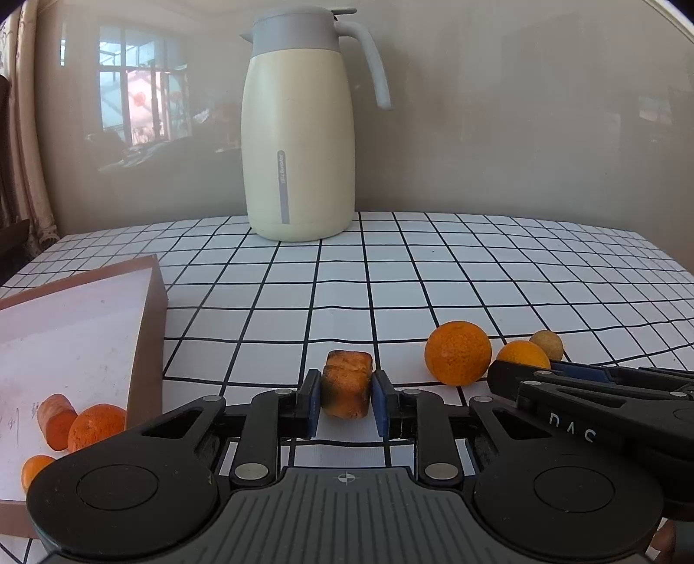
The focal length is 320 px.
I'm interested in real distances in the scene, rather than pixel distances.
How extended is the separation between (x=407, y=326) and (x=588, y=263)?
28.6 cm

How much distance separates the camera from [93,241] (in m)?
0.40

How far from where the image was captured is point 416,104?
0.39 meters

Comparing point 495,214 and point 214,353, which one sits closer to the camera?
point 214,353

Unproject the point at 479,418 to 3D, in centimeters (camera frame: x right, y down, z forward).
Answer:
(3.7, 3.3, 8.1)

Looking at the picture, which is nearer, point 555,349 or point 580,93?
point 555,349

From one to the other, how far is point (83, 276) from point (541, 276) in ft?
1.44

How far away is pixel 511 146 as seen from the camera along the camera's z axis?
1.357ft

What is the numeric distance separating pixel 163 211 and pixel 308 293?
1.222ft

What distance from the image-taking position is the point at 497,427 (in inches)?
2.90

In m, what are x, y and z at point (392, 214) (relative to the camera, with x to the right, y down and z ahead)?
(0.063, -0.119, 0.437)

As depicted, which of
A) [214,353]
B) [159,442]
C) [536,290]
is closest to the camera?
[159,442]

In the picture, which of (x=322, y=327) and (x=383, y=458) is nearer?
(x=383, y=458)

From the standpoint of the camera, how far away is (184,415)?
0.08 metres

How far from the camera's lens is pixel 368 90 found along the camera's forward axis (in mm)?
381

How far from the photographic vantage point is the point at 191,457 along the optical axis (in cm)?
6.1

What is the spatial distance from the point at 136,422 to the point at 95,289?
177mm

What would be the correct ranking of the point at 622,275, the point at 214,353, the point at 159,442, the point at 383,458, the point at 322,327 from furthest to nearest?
the point at 622,275
the point at 322,327
the point at 214,353
the point at 383,458
the point at 159,442

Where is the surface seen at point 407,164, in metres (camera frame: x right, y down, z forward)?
(0.087, -0.198, 0.438)

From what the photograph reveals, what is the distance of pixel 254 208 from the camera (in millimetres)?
349

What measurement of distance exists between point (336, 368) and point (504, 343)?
139mm

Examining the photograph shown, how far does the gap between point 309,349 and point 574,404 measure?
16.8 cm

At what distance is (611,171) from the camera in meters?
0.41
